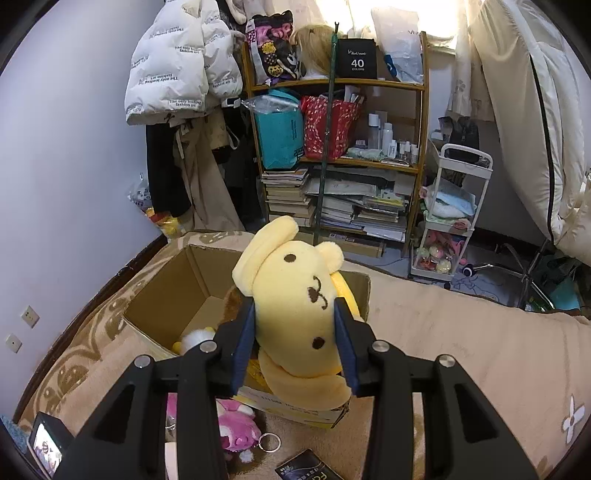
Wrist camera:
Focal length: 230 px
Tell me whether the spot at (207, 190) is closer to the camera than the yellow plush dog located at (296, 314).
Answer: No
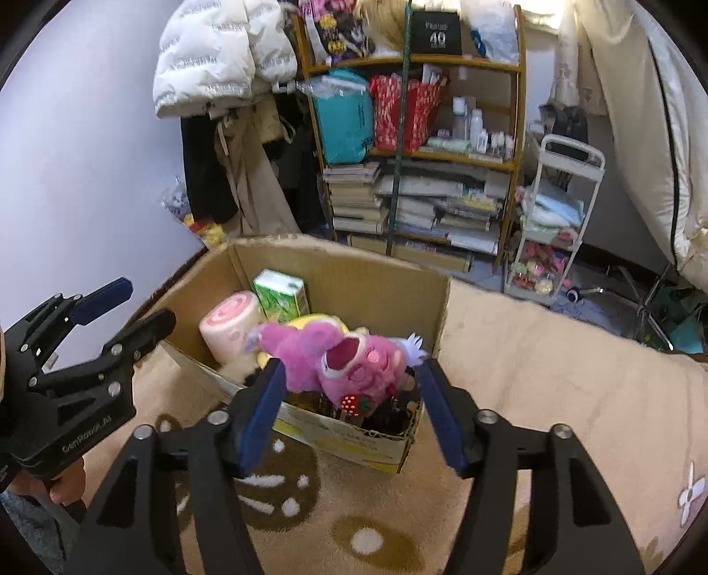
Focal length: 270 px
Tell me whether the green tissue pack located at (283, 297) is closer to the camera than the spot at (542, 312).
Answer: Yes
